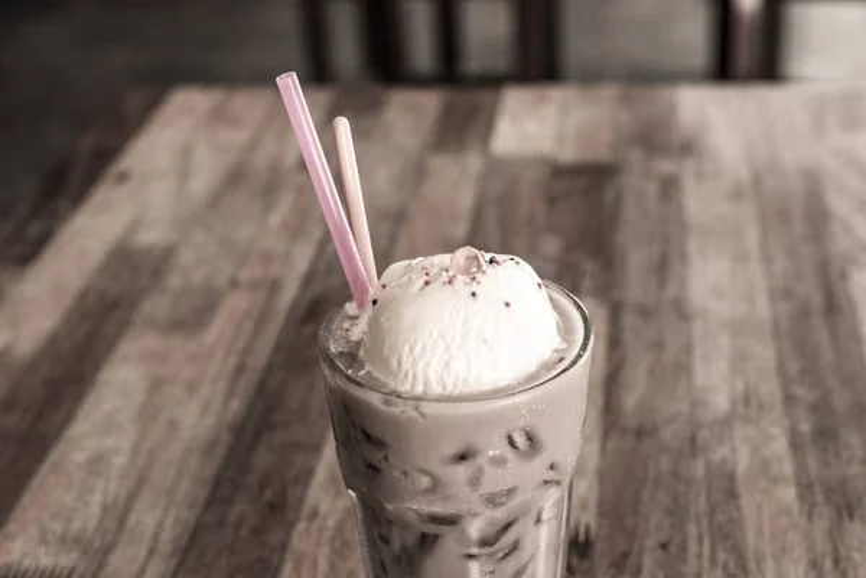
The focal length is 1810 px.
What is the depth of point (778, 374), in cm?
77.7
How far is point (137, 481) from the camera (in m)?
0.725
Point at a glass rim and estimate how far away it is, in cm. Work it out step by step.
Pixel: (453, 400)
Edges: (329, 369), (589, 348)
Span in pixels = sqrt((589 - 329)**2 + (369 - 348)**2) = 261 px
True span ~ 8.4 cm
Depth = focal length * true span / span in pixels = 1810 * 8.4 / 261 = 58.3 cm
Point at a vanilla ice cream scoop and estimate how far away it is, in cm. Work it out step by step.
Pixel: (456, 325)
Edges: (354, 337), (554, 314)
Span in pixels = sqrt((554 - 354)**2 + (337 - 314)**2) = 201 px
True span ~ 6.3 cm
Depth = focal length * true span / span in pixels = 1810 * 6.3 / 201 = 56.7 cm
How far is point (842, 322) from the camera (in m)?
0.813
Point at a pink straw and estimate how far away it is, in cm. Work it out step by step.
Pixel: (324, 185)
Edges: (286, 72), (364, 304)
Span in pixels = sqrt((364 - 286)**2 + (304 - 72)**2) = 245 px
True span ~ 8.0 cm
Depth = focal length * true span / span in pixels = 1810 * 8.0 / 245 = 59.1 cm
